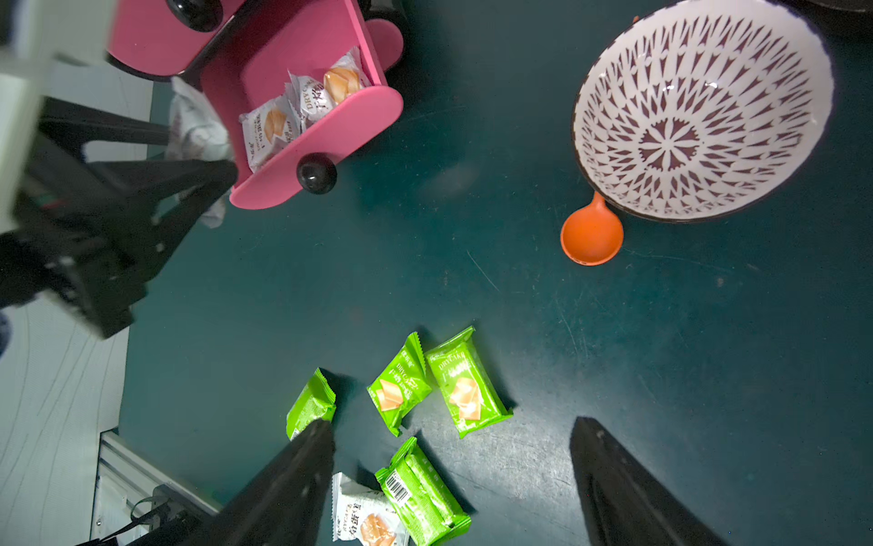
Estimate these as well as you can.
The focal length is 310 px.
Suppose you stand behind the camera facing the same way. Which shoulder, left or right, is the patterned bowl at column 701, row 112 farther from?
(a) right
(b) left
b
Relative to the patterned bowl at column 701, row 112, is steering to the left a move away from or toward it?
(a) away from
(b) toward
a
